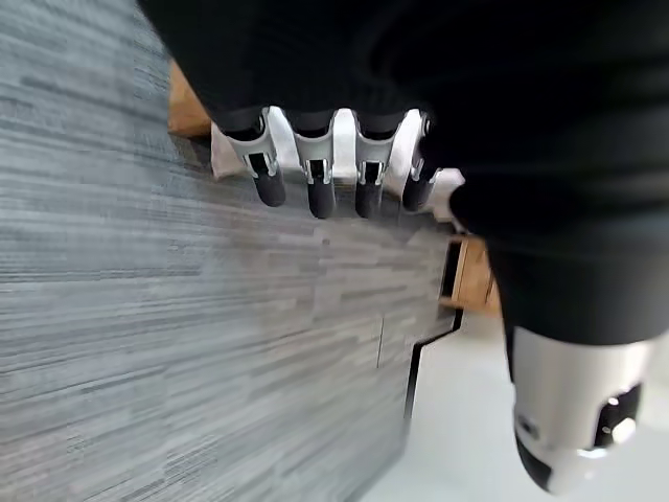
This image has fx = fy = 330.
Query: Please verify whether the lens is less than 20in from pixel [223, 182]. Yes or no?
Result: No
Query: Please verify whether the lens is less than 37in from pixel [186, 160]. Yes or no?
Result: Yes
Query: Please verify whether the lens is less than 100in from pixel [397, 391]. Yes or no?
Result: Yes
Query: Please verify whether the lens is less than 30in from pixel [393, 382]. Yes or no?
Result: No
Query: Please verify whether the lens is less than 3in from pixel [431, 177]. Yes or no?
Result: No
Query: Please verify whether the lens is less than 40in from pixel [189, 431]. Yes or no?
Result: Yes
